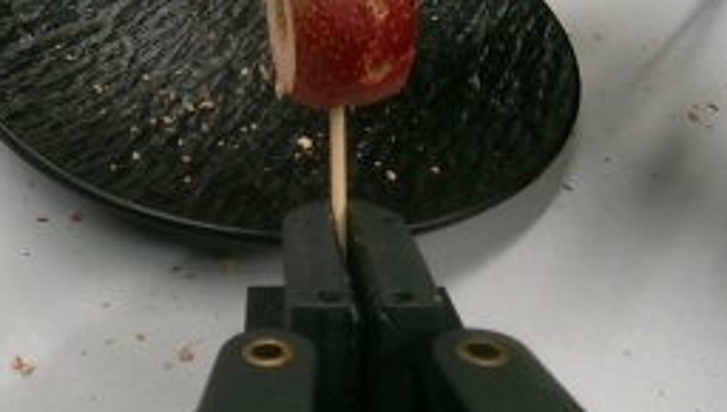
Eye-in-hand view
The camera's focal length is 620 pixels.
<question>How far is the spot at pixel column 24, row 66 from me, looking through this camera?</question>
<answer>0.178 m.</answer>
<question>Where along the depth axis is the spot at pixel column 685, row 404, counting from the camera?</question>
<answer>0.167 m.</answer>
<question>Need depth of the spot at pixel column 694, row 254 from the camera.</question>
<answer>0.204 m.</answer>
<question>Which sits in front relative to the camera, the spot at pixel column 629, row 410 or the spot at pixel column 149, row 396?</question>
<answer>The spot at pixel column 149, row 396.</answer>
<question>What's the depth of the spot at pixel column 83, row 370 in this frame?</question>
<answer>0.137 m.</answer>
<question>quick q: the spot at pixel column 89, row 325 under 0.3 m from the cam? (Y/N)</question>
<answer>Y.</answer>
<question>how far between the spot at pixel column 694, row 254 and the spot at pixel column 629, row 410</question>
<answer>0.066 m.</answer>
